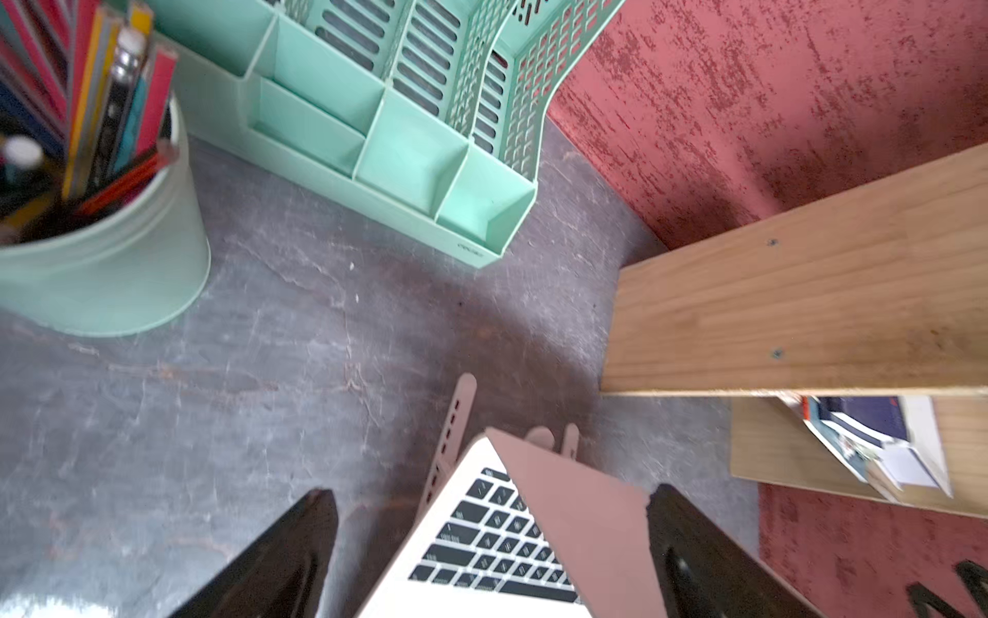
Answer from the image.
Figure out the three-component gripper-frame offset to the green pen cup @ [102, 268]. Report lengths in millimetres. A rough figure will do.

left 157 mm, up 38 mm, forward 69 mm

